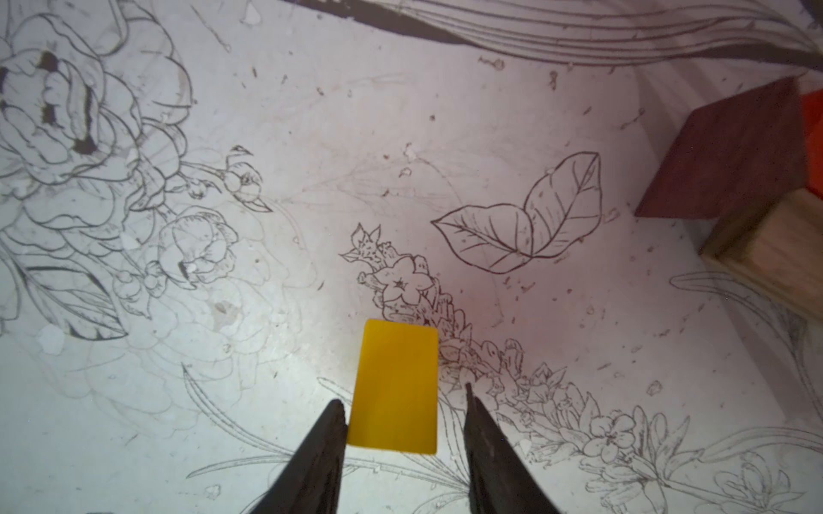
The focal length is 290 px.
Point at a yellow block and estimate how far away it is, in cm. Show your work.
Pixel: (392, 422)
Edges: (356, 381), (437, 391)
Apparent span = √((437 - 356)² + (391 - 381)²) = 82 px
Physical span ≈ 2.7 cm
Distance = focal length · physical span / apparent span = 290 · 2.7 / 82 = 9.5 cm
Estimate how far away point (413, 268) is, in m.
0.115
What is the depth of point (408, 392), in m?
0.096
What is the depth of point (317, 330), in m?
0.118
